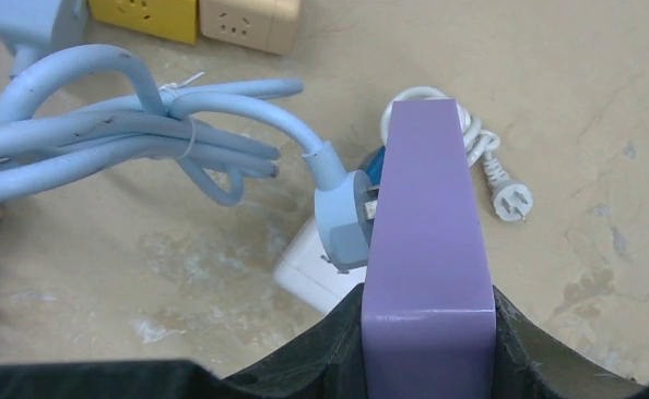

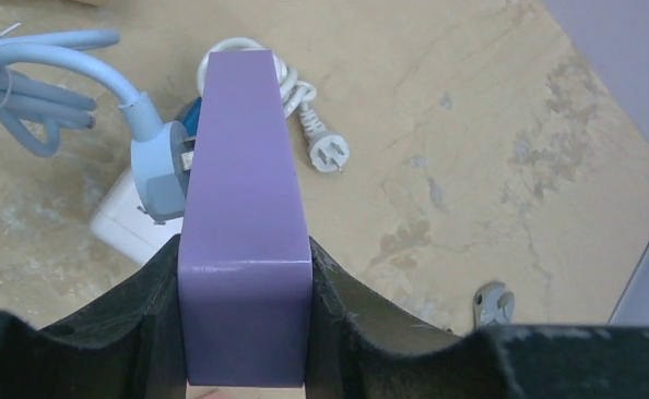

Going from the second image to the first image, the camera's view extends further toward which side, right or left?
left
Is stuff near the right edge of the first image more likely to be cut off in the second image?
no
